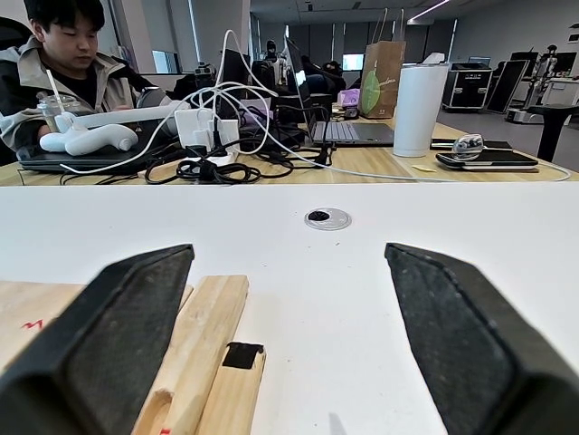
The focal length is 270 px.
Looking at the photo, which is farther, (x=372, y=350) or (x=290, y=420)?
(x=372, y=350)

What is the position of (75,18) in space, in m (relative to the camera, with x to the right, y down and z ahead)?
(-0.670, -0.674, 0.847)

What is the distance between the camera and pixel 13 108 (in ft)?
2.781

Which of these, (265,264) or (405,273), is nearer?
(405,273)

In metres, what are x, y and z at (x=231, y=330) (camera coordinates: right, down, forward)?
(-0.037, 0.062, 0.178)

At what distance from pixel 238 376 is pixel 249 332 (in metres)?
0.041

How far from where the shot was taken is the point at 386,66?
1080 mm

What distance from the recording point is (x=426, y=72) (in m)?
0.515

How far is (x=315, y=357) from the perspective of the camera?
0.174m

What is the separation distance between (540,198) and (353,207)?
25.1 cm

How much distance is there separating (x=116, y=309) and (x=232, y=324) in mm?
127

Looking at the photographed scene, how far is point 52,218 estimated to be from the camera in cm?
35.7

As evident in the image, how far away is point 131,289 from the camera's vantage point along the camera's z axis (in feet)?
0.215

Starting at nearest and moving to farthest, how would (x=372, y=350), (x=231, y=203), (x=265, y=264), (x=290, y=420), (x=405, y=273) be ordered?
(x=405, y=273) < (x=290, y=420) < (x=372, y=350) < (x=265, y=264) < (x=231, y=203)

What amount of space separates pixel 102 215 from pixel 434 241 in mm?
406

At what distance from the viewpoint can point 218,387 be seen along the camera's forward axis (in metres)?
0.146

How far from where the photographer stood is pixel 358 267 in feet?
0.825

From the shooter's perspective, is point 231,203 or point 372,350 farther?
point 231,203

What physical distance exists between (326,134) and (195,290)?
686 millimetres

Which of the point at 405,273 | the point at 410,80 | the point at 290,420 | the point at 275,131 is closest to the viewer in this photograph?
the point at 405,273

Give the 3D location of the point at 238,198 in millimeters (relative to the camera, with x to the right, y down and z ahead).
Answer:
(-74, -52, 402)

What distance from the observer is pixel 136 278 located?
0.221 ft

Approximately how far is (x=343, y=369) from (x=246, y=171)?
1.289ft
